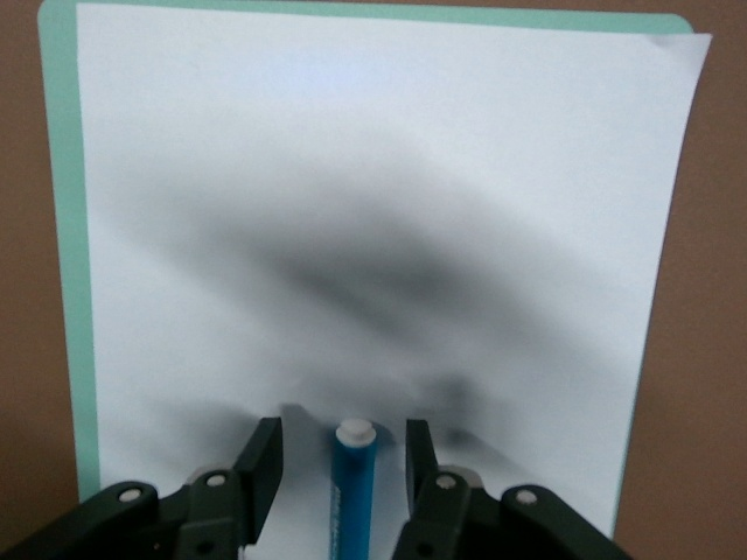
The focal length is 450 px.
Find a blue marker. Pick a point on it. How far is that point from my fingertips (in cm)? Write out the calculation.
Where the fingertips would meet: pixel (346, 446), depth ~ 16.4 cm
Blue marker: pixel (350, 496), depth ~ 17.0 cm
Ahead = object depth - fingertip depth = 17.0 - 16.4 = 0.6 cm
Right of the fingertips ~ 0.1 cm
Down from the fingertips ~ 2.2 cm
Straight-line distance = sqrt(ahead**2 + right**2 + down**2) = sqrt(0.6**2 + 0.1**2 + 2.2**2) = 2.3 cm
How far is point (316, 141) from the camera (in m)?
0.159
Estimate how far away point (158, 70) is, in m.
0.157
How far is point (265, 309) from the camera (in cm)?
17.1
